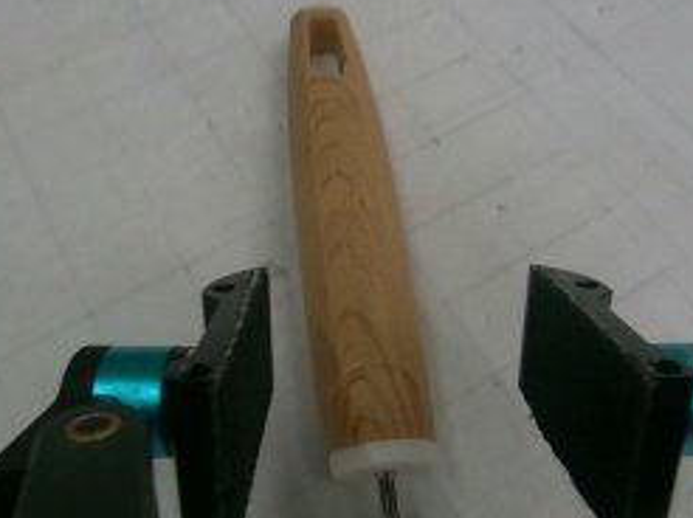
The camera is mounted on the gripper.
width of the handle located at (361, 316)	2.2 centimetres
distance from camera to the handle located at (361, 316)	11.7 centimetres
